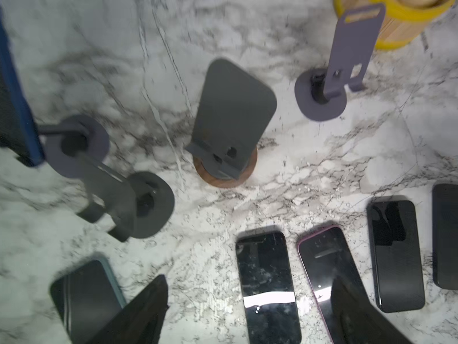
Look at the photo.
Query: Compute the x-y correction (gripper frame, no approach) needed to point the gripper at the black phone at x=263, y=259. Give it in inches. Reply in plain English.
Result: Move the gripper 0.9 inches to the right and 4.9 inches down.
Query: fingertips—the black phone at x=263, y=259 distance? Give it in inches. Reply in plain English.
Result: approx 7.0 inches
